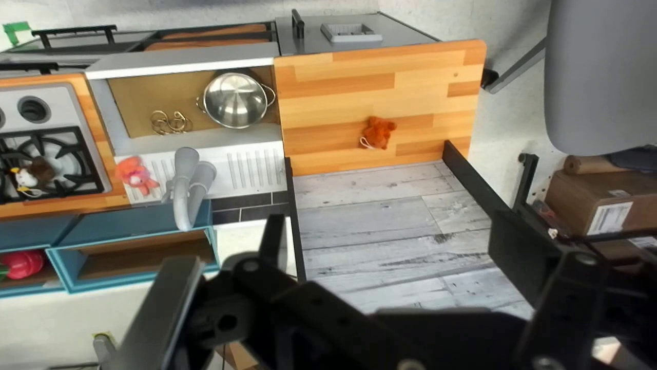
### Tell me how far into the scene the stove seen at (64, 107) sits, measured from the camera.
I'd say 64.7cm.

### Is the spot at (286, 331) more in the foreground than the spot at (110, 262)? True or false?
True.

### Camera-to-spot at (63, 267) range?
Estimated at 63.2cm.

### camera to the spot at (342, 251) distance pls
It's about 58.3cm away.

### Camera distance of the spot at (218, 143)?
74.0cm, roughly.

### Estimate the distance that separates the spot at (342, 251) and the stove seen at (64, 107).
roughly 53.4cm

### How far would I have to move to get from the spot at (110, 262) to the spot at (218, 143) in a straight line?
They're about 29.3cm apart.

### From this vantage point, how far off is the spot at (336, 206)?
Its depth is about 68.8cm.

